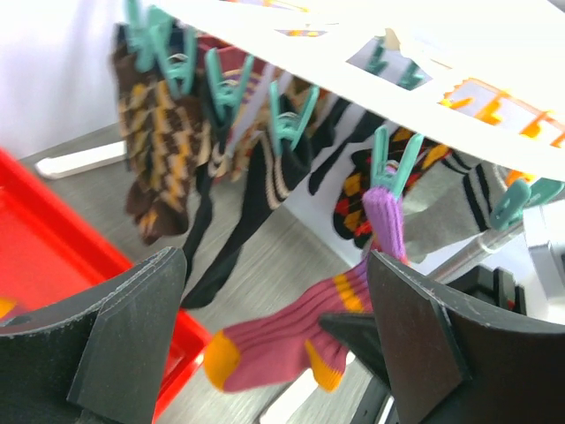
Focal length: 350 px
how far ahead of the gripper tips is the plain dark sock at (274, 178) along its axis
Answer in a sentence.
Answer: Projected onto the approach axis, the distance from the fingertips to the plain dark sock at (274, 178) comes to 11.3 centimetres.
